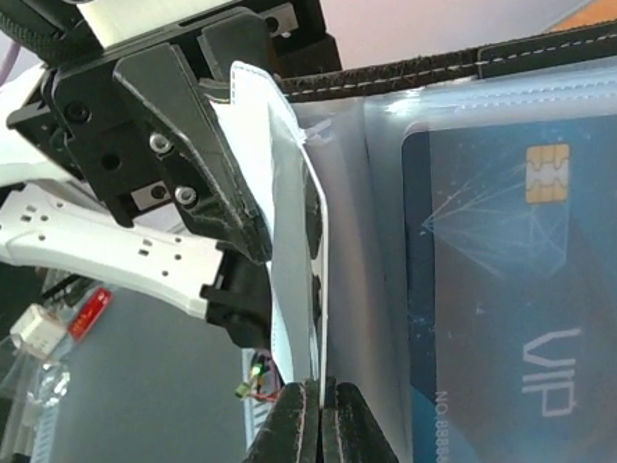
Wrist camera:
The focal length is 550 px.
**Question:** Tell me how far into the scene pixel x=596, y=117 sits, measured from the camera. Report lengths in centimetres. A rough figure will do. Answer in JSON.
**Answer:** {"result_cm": 10}

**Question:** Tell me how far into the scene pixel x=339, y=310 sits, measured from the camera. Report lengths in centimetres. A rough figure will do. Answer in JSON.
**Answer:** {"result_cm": 10}

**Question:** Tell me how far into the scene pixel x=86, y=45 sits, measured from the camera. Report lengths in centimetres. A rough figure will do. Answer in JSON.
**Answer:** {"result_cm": 24}

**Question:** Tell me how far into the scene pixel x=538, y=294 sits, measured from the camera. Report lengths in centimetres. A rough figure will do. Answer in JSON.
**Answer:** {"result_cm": 11}

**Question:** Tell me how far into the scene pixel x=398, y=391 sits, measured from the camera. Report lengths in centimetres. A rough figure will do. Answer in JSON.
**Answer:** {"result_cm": 12}

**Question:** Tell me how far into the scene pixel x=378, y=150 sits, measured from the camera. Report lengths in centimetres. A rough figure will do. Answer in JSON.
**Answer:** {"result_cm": 10}

